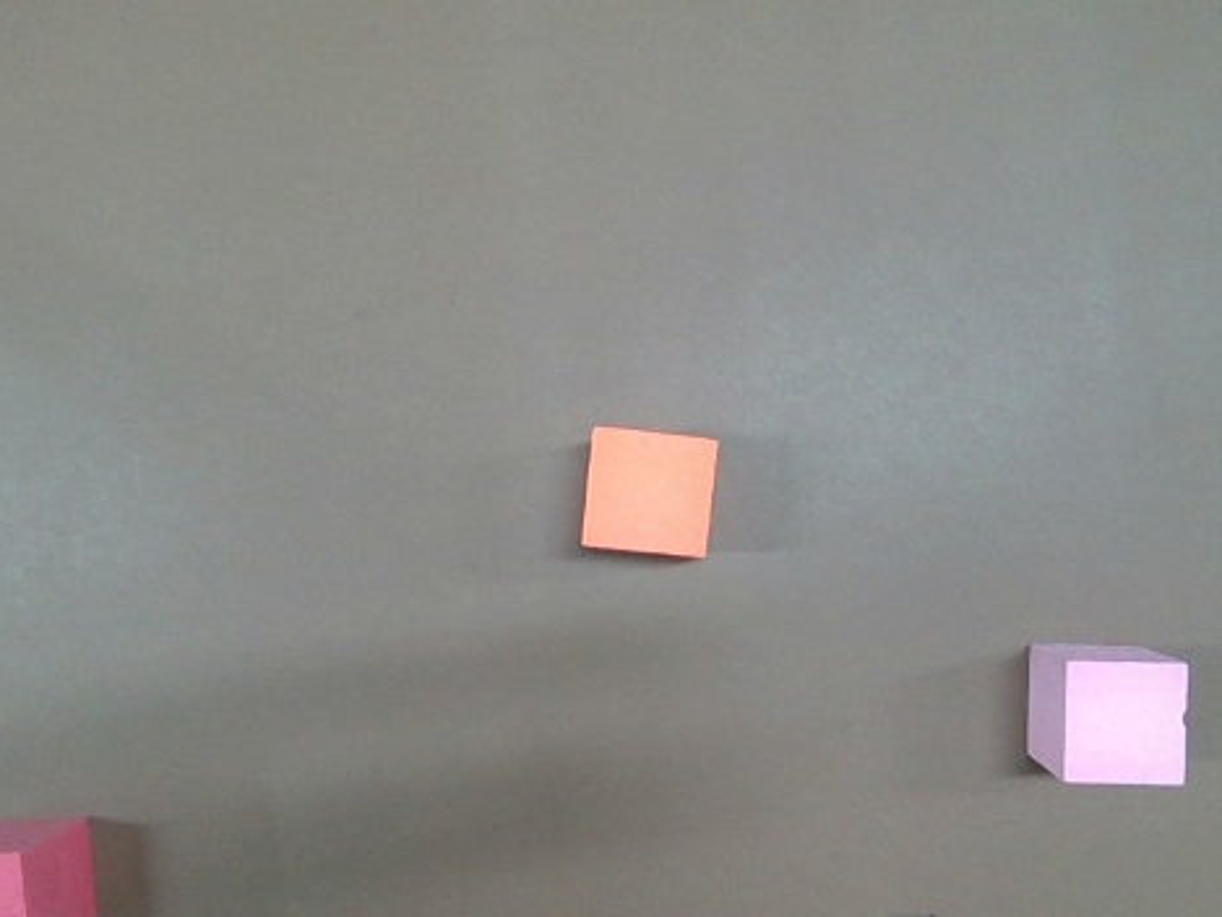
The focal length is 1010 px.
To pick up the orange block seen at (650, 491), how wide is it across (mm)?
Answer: 61 mm
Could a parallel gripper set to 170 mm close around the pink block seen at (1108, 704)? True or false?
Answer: true
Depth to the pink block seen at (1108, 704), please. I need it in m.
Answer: 0.493 m
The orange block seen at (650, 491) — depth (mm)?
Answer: 496 mm
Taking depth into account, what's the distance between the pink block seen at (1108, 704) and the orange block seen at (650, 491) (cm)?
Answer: 24.8 cm
